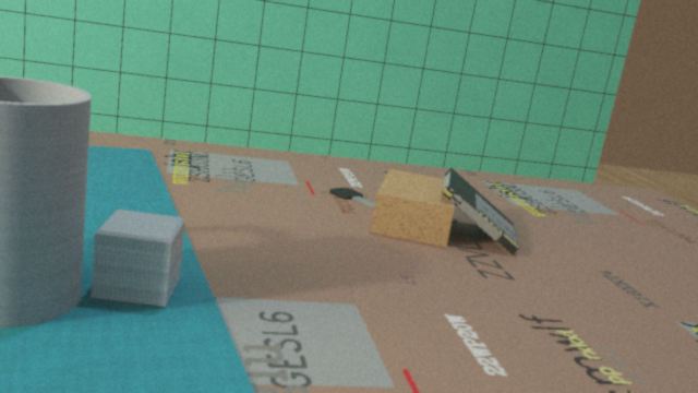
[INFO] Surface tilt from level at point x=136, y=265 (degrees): 90
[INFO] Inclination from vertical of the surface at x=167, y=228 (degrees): 89
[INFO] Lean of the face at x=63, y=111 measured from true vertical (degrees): 0
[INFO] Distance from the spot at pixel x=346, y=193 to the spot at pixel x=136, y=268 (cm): 28
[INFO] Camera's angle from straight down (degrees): 74
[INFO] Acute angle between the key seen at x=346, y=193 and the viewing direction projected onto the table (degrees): 43
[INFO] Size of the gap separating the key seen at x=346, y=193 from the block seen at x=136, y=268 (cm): 23
